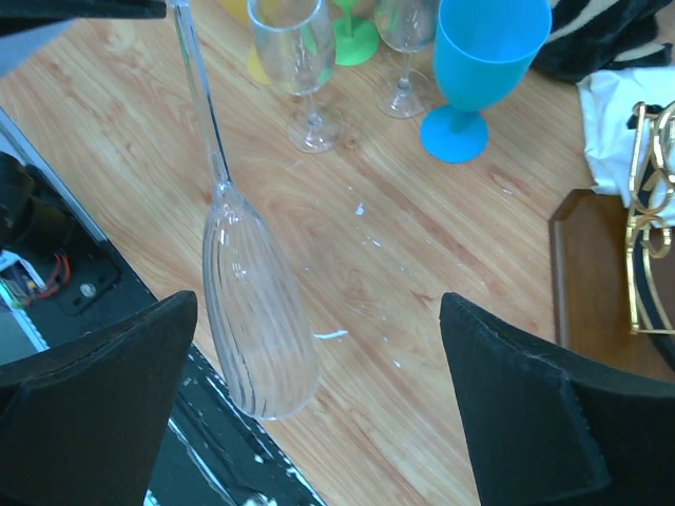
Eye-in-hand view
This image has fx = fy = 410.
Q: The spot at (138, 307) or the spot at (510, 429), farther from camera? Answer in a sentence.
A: Of the spot at (138, 307) and the spot at (510, 429), the camera is farther from the spot at (138, 307).
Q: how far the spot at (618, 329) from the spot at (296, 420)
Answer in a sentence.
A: Measured in 3D, the distance from the spot at (618, 329) to the spot at (296, 420) is 316 mm.
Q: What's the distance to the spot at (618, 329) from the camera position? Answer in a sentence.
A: From the lens, the spot at (618, 329) is about 380 mm away.
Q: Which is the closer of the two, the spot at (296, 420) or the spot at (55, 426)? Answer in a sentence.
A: Between the spot at (296, 420) and the spot at (55, 426), the one closer to the camera is the spot at (55, 426).
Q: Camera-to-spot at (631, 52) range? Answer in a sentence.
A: The range from the camera to the spot at (631, 52) is 438 mm.
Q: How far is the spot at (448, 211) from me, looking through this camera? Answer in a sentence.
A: From the viewpoint of this photo, the spot at (448, 211) is 440 mm away.
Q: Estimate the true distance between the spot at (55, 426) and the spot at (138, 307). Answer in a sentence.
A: A straight line from the spot at (55, 426) to the spot at (138, 307) would be 402 mm long.
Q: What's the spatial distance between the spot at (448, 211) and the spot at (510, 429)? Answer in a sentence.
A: The Euclidean distance from the spot at (448, 211) to the spot at (510, 429) measures 367 mm.
